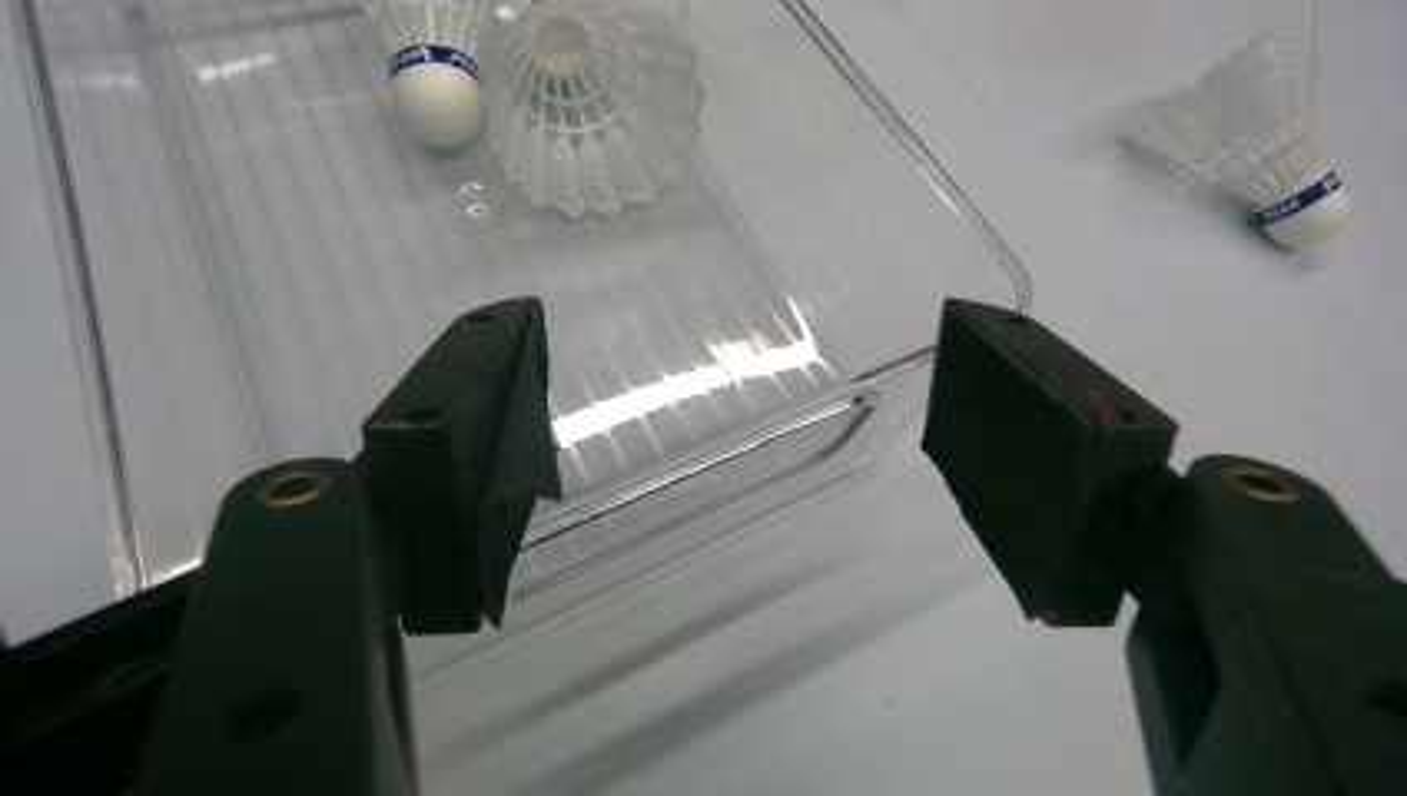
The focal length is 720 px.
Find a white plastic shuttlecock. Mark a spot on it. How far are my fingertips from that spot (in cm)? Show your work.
Where the fingertips would meet: at (736, 367), depth ~ 10.8 cm
White plastic shuttlecock: at (592, 87), depth ~ 23.6 cm
Ahead = object depth - fingertip depth = 23.6 - 10.8 = 12.8 cm
Right of the fingertips ~ -4.2 cm
Down from the fingertips ~ -9.8 cm
Straight-line distance = sqrt(ahead**2 + right**2 + down**2) = sqrt(12.8**2 + (-4.2)**2 + (-9.8)**2) = 16.7 cm
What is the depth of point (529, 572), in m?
0.174
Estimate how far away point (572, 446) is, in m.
0.191
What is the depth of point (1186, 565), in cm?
7.1
